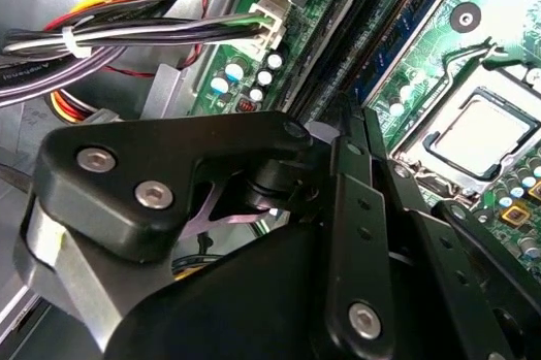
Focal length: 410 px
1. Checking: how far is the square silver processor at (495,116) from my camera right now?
around 17.4 cm
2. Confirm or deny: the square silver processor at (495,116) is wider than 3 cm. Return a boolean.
true
